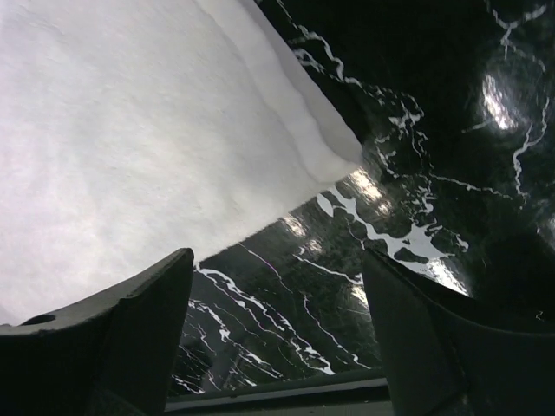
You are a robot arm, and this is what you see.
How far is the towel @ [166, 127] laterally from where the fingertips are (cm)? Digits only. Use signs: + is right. -5.8
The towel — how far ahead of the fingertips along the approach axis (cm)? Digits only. 6.8
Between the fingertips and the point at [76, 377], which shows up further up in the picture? the fingertips
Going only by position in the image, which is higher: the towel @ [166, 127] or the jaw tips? the towel @ [166, 127]
